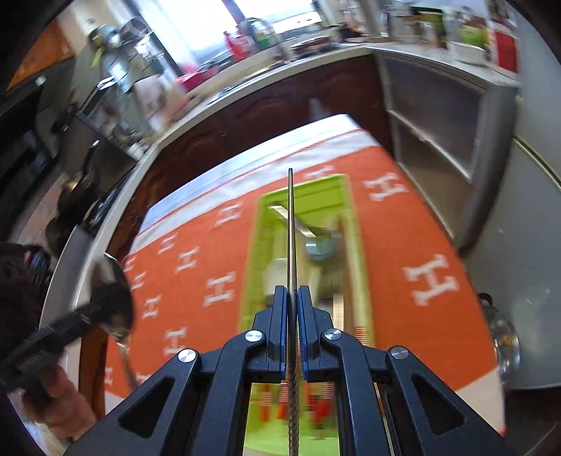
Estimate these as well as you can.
Question: Is the spot at pixel [138, 370] or is the spot at pixel [262, 419] the farther one from the camera? Reply in plain English.
Answer: The spot at pixel [138, 370], by depth.

Question: Camera distance of the spot at pixel [340, 259]? [meters] Reply in plain English.
Answer: It's 0.233 meters away.

Question: what depth is the spot at pixel [128, 151] at
[meters] Reply in plain English.
Answer: Maybe 0.740 meters.

